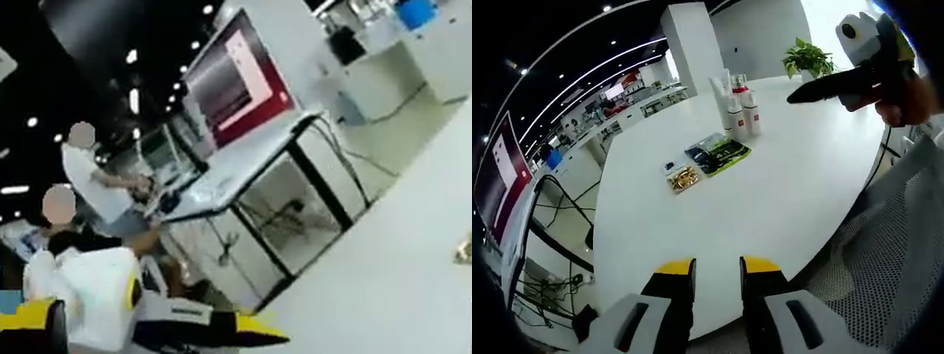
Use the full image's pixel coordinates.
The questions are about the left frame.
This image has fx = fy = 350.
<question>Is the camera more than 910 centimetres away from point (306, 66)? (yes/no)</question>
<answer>no</answer>
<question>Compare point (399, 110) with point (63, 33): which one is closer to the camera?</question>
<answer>point (63, 33)</answer>
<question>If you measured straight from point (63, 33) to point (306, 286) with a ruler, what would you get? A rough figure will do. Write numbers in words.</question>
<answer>eighty-five centimetres</answer>
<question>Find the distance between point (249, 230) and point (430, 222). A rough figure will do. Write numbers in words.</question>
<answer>one hundred twenty-nine centimetres</answer>
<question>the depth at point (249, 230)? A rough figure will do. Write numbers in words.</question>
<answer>one hundred sixty-seven centimetres</answer>
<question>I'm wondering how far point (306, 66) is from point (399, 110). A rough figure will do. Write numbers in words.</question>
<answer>one hundred forty-four centimetres</answer>
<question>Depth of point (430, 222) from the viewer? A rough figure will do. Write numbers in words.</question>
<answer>forty-one centimetres</answer>
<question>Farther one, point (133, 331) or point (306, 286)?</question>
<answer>point (306, 286)</answer>
